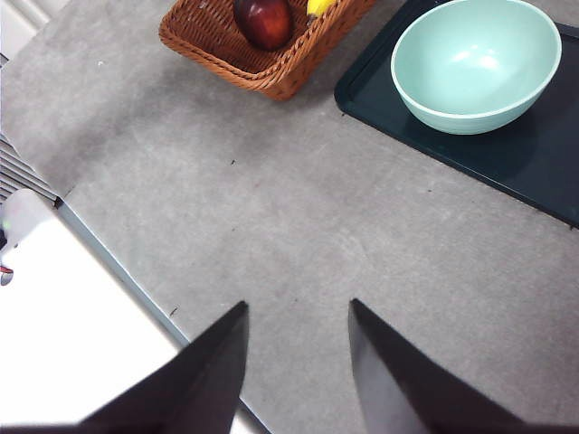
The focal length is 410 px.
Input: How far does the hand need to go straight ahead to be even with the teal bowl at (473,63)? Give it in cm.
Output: 28.8
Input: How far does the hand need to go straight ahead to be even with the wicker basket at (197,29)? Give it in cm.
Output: 41.9
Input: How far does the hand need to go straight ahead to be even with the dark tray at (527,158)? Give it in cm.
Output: 21.3
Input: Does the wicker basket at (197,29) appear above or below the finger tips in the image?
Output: above
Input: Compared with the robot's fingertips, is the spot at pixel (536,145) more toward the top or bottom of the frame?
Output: top
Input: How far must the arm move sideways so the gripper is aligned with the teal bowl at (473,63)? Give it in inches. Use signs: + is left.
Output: -6.2
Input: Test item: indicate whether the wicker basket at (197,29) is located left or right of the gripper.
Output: left
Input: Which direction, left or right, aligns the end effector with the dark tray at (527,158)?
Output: right
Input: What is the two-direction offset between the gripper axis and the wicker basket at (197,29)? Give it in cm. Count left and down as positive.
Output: [11.5, -10.2]
